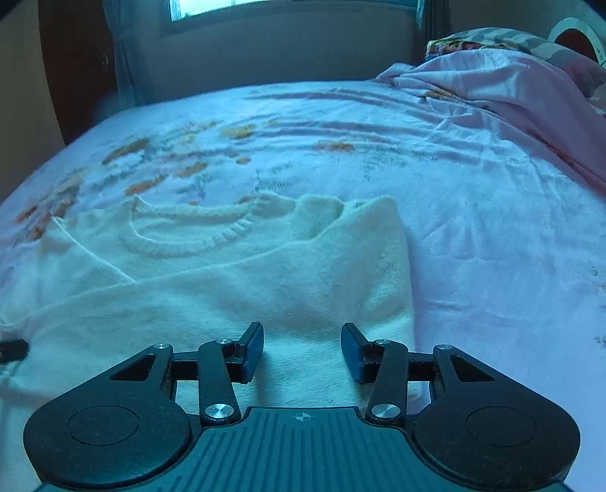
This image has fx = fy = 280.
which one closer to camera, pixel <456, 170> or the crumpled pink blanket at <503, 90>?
Should be pixel <456, 170>.
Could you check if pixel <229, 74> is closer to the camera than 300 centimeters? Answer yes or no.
Yes.
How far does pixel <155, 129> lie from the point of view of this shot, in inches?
Somewhere near 23.1 inches.
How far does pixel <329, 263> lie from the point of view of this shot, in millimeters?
About 203 millimeters from the camera.
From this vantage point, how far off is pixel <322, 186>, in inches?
It's 11.3 inches away.
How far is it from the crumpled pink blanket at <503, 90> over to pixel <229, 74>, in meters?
Estimated: 1.557 meters.
